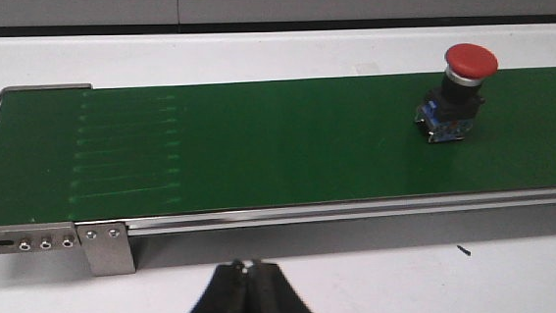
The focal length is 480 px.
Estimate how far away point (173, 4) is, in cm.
60.5
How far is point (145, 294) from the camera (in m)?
0.390
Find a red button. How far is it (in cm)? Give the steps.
Location: (473, 62)
Edges: (447, 61), (497, 61)
Apparent size = 497 - 447 = 50 px
Real size ≈ 3.7 cm
Depth = focal length · real size / apparent size = 480 · 3.7 / 50 = 35.5 cm
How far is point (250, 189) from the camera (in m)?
0.370
